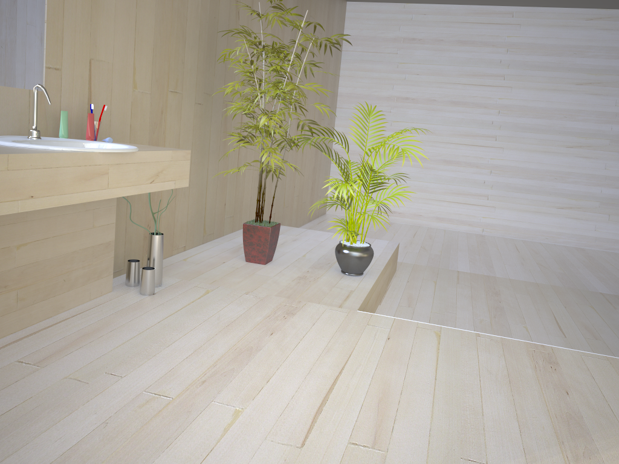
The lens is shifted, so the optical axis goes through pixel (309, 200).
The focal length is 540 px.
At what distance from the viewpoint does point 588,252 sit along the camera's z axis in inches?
265

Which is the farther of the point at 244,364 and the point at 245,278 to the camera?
the point at 245,278

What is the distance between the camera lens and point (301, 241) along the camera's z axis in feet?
14.6

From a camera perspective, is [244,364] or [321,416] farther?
[244,364]

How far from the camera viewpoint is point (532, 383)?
7.04ft

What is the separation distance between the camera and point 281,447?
5.12 ft

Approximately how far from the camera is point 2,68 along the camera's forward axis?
6.95 feet

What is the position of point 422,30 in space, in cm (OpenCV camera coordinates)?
(153, -230, 727)

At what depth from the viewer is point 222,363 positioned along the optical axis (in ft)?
6.79

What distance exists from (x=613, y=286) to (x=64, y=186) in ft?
16.4

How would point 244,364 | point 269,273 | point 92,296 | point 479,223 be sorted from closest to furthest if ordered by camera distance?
point 244,364 → point 92,296 → point 269,273 → point 479,223

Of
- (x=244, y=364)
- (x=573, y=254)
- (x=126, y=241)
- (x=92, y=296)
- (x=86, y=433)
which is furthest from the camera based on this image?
(x=573, y=254)

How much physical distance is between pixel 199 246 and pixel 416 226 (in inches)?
164

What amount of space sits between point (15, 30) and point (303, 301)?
1.85 m

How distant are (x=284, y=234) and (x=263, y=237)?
3.82ft

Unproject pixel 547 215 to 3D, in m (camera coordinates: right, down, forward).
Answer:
(3.15, 0.21, 7.07)

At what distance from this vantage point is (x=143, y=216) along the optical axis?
127 inches

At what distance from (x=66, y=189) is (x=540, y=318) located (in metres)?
3.35

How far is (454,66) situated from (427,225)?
2204 millimetres

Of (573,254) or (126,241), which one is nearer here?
(126,241)

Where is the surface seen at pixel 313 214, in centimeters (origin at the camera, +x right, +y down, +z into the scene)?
(5, 19, 717)

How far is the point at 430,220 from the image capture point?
295 inches

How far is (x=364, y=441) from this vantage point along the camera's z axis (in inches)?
64.1
